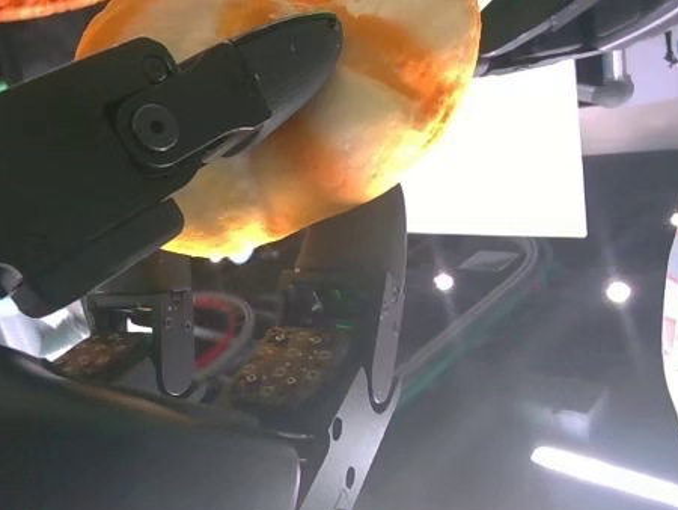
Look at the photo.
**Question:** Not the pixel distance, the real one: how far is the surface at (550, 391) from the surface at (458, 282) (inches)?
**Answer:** Roughly 57.9in

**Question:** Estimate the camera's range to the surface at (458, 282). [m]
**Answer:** Roughly 4.882m

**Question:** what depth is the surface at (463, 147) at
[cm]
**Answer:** Roughly 259.8cm

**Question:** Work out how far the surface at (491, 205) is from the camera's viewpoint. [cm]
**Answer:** Roughly 263.2cm

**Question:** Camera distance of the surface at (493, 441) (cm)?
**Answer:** Roughly 330.7cm

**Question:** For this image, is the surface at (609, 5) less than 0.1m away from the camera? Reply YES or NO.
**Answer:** NO

